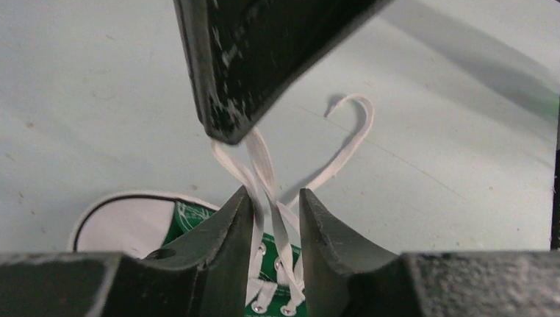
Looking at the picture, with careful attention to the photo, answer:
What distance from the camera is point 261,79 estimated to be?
3.55 inches

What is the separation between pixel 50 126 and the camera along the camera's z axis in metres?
0.25

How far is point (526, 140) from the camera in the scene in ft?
1.18

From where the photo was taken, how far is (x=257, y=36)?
0.268 feet

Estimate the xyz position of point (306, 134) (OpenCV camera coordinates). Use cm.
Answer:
(2.5, -2.2, 29.7)

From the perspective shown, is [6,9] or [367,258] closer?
[367,258]

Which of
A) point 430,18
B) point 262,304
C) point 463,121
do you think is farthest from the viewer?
point 430,18

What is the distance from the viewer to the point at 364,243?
0.09 meters

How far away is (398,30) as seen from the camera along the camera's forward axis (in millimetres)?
388

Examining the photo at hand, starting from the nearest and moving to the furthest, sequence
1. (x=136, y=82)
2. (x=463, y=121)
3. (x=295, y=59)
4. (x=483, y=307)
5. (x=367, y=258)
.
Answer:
(x=483, y=307), (x=367, y=258), (x=295, y=59), (x=136, y=82), (x=463, y=121)

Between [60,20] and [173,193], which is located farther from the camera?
[60,20]

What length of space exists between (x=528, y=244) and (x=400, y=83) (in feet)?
0.67

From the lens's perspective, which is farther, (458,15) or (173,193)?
(458,15)

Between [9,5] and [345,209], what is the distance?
35.2 centimetres

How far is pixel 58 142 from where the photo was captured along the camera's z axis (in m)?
0.24

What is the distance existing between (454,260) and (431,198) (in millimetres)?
295

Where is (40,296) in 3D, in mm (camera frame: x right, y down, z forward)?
(-24, 14, 31)

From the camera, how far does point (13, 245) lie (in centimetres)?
20.9

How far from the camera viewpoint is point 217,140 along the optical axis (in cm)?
9.8

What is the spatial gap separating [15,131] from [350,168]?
0.28 metres

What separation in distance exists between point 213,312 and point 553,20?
25.44 inches

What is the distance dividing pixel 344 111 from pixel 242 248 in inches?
9.44

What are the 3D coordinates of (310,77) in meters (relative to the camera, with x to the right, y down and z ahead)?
(0.032, -0.084, 0.326)
